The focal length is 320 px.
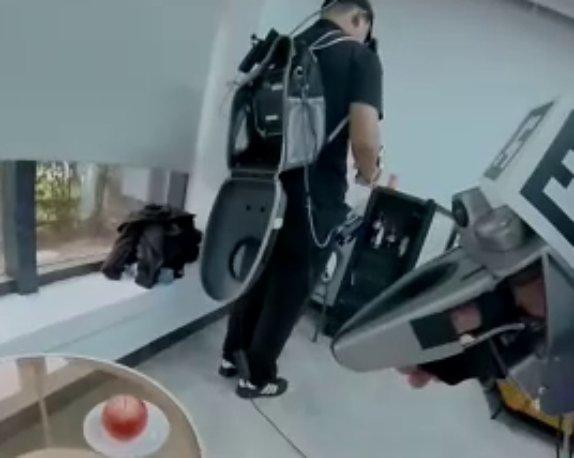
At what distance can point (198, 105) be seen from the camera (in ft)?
5.929

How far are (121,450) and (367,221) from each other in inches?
87.25

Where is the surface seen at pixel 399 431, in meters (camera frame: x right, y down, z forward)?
(0.636, 1.007, 1.451)

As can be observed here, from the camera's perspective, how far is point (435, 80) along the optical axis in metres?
2.533

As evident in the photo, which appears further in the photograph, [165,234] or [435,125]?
[435,125]

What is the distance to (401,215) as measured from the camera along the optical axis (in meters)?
2.369

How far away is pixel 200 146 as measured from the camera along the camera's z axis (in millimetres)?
1905

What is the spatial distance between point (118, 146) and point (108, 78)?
0.933 feet

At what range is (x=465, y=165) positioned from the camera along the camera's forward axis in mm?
2511

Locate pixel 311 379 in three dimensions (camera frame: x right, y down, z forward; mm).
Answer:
(163, 850, 1729)

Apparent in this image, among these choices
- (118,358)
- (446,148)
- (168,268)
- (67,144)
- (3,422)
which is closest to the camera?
(3,422)

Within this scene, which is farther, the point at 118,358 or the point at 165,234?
the point at 165,234

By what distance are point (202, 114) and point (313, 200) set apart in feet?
3.103

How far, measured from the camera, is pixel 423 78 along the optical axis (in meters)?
2.562

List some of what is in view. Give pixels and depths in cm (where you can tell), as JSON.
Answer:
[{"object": "apple", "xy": [121, 420], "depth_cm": 44.2}, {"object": "backpack", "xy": [296, 125]}]

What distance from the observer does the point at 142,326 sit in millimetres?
1389

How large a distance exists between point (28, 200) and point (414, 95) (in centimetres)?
262.3

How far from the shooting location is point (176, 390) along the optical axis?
131.4 cm
